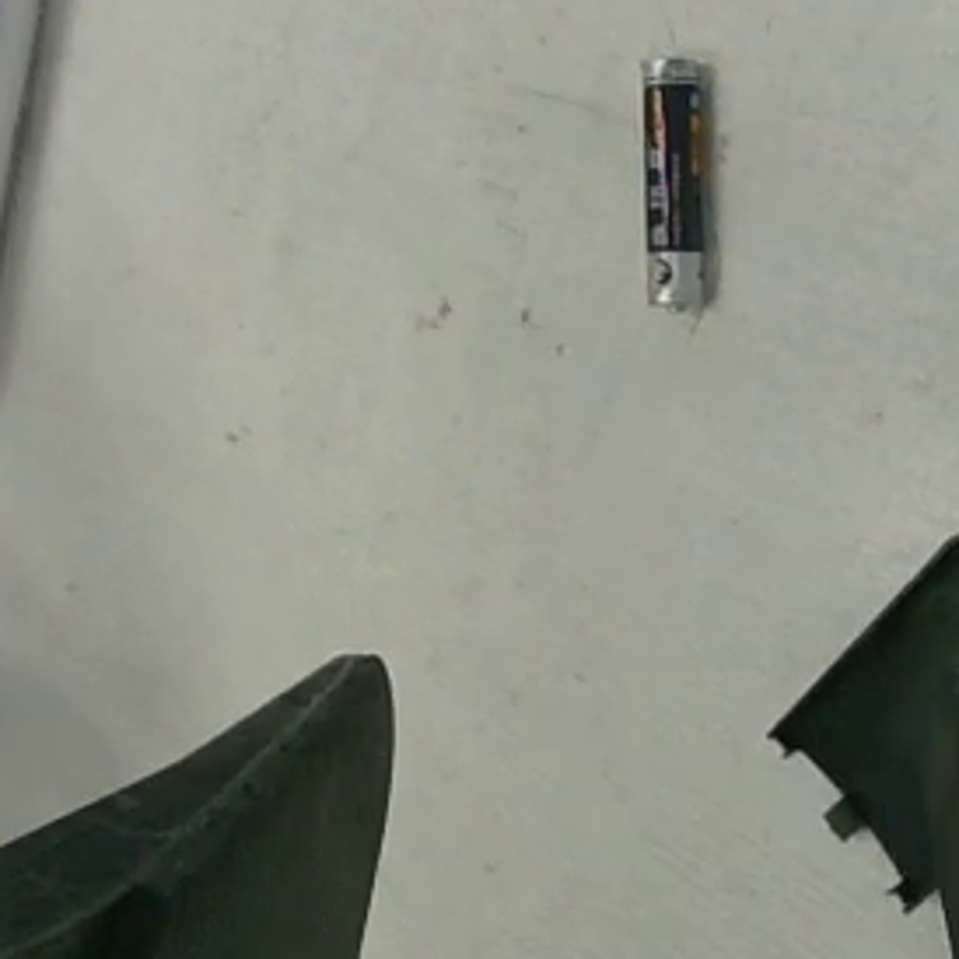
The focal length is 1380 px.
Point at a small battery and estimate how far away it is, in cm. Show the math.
Location: (673, 85)
Opposite edges: (673, 57), (679, 309)
Size in pixels = √((679 - 673)² + (309 - 57)²) = 252 px
True size ≈ 4.3 cm
Distance = focal length · true size / size in pixels = 1380 · 4.3 / 252 = 23.5 cm
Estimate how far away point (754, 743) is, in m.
0.252
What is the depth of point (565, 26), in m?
0.257
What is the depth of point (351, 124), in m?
0.298
